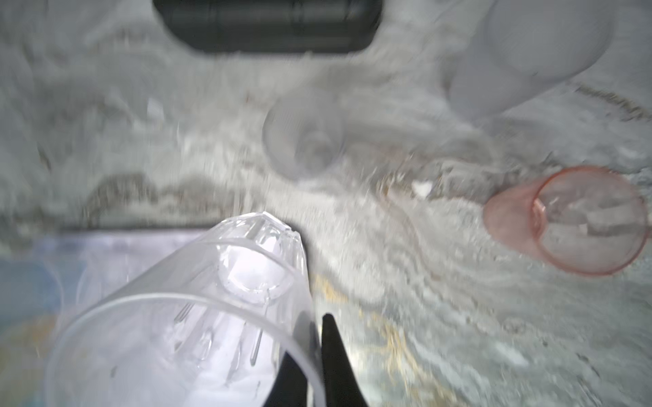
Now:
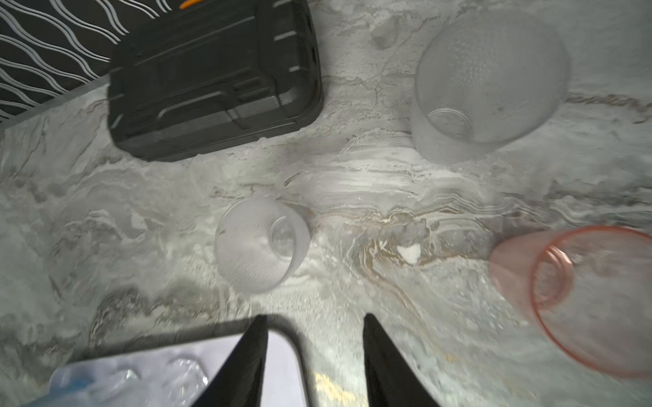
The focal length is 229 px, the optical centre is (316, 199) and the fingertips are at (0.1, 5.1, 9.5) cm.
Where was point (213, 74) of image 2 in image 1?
out of view
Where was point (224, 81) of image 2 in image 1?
out of view
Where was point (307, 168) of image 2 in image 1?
[345, 95]
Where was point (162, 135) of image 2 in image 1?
[214, 14]
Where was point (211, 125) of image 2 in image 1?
[268, 20]
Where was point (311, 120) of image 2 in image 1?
[361, 48]
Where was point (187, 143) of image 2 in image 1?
[235, 33]
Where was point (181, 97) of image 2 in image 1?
out of view
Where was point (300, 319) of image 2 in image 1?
[311, 228]
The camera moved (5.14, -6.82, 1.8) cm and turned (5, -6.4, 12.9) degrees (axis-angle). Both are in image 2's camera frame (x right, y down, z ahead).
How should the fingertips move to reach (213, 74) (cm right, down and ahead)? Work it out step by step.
In image 1: out of view, so can't triangulate
Estimated depth ≈ 22.7 cm
Right of the camera ≈ -10.2 cm
Down from the camera ≈ -11.5 cm
Offset = (right, down, depth) - fingertips = (-10.2, -11.5, 22.7) - (0.1, 5.1, 9.5) = (-10.3, -16.6, 13.2) cm
Would closing now pinch that exact spot? no
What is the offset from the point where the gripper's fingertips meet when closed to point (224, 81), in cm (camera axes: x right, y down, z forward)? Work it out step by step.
In image 1: out of view, so can't triangulate
Estimated depth ≈ 22.2 cm
Right of the camera ≈ -8.9 cm
Down from the camera ≈ -10.7 cm
Offset = (right, down, depth) - fingertips = (-8.9, -10.7, 22.2) - (0.1, 5.1, 9.5) = (-9.0, -15.8, 12.7) cm
Would closing now pinch that exact spot? no
